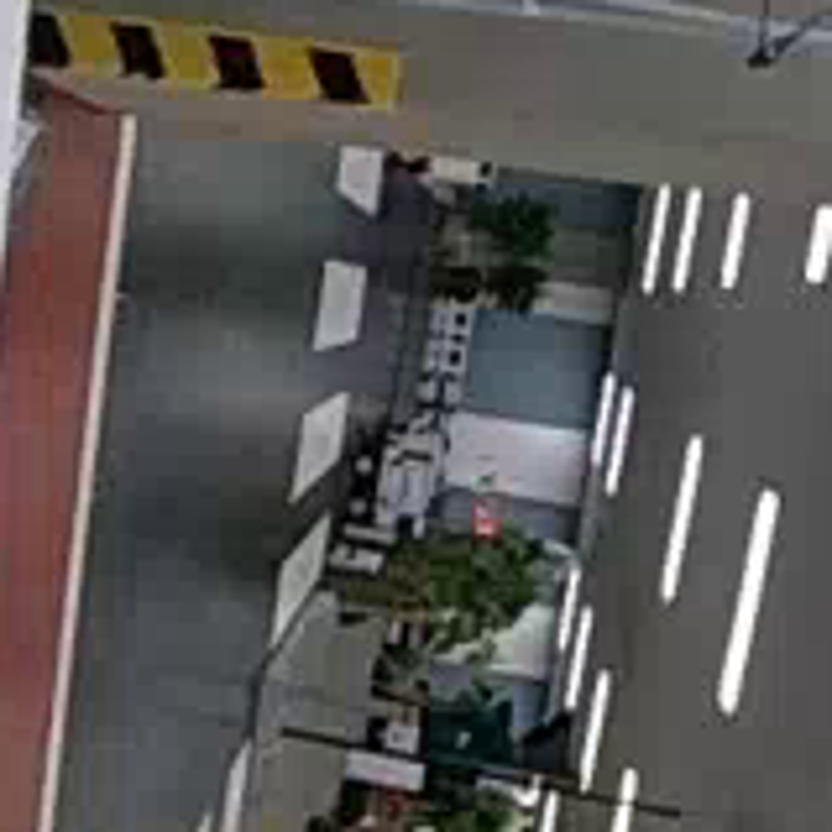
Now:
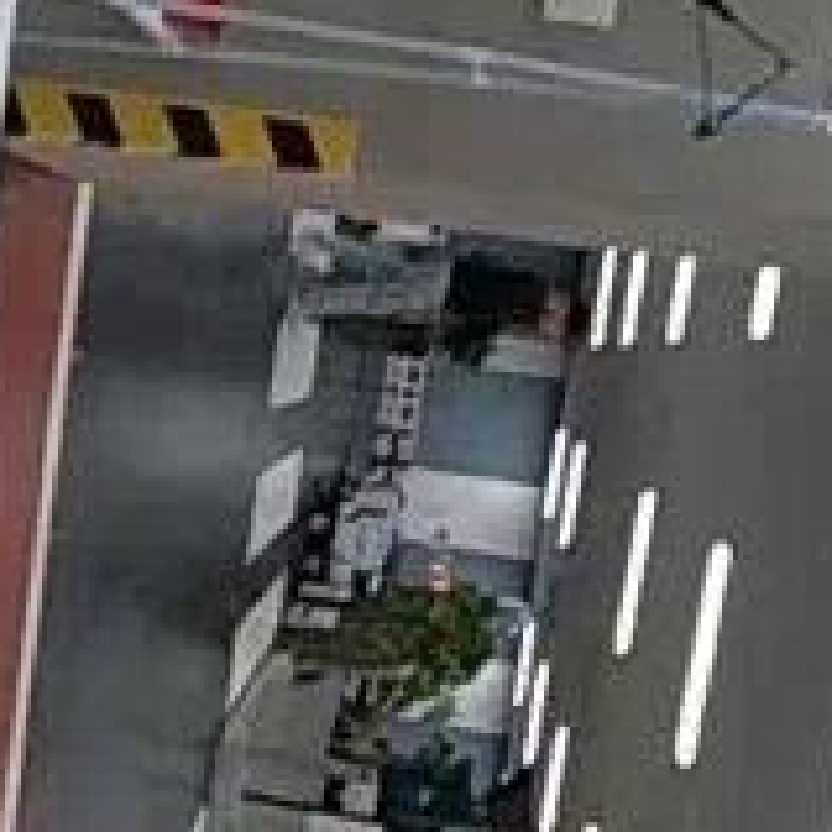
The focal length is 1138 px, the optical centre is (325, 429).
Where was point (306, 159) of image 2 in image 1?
[350, 92]
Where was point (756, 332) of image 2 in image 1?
[812, 274]
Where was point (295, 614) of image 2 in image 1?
[339, 556]
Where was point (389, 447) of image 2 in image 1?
[436, 391]
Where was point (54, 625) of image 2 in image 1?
[99, 562]
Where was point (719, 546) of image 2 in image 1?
[767, 495]
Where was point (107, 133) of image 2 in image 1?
[149, 64]
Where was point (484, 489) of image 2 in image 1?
[531, 434]
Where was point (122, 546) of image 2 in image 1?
[166, 486]
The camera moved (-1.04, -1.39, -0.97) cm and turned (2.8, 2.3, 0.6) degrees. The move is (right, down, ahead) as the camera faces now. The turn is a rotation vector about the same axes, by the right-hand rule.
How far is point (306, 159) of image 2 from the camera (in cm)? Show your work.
In image 1: (350, 92)
Lens distortion: small
Corrected for the turn = (350, 92) rotated by (-2.8, -2.3, -0.6) degrees = (301, 152)
Parallax in y = 152 − 159 = -7 px, too small to triangulate
Depth ≈ 208.7 cm
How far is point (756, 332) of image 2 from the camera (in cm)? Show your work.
In image 1: (812, 274)
Lens distortion: small
Corrected for the turn = (812, 274) rotated by (-2.8, -2.3, -0.6) degrees = (755, 328)
Parallax in y = 328 − 332 = -4 px, too small to triangulate
Depth ≈ 635.9 cm
